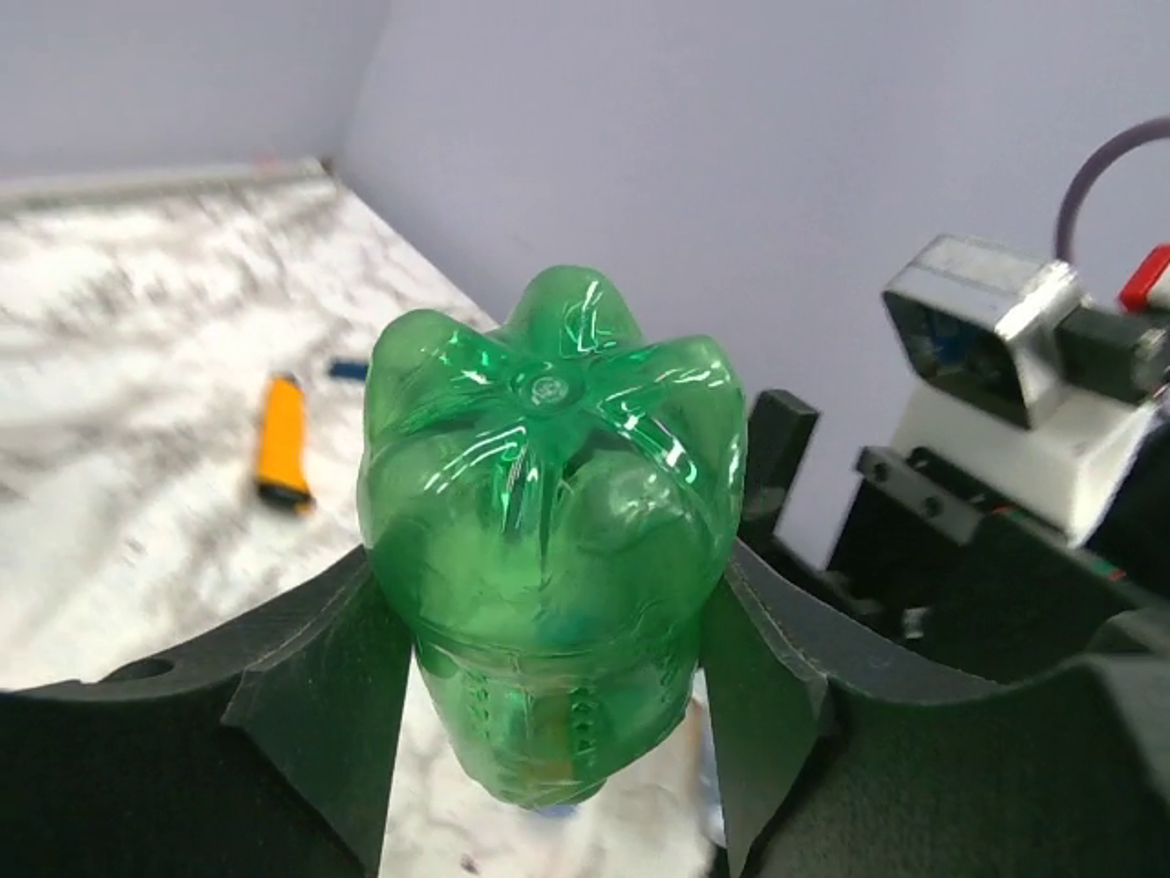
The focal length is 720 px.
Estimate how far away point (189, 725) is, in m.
0.06
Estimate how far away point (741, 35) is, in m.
0.62
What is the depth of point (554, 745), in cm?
12.9
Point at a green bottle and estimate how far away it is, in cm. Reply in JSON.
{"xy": [551, 483], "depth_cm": 10.0}
